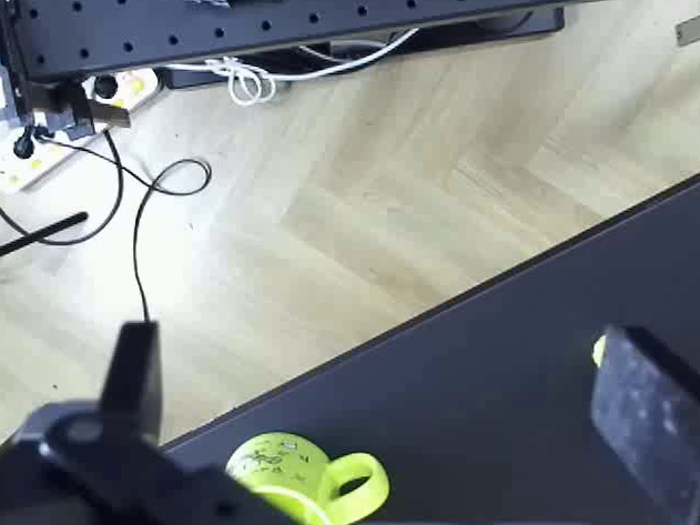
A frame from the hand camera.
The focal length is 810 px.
Estimate how far from the lens the mug is. Don't guess: give 'unknown' if it isn't shown.
Answer: 52 cm
